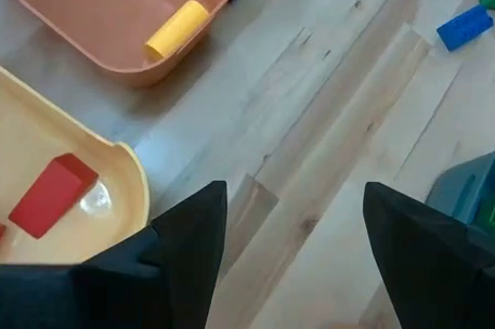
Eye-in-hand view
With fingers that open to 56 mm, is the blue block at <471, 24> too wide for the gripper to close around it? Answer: No
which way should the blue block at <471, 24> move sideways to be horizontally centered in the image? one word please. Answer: Left
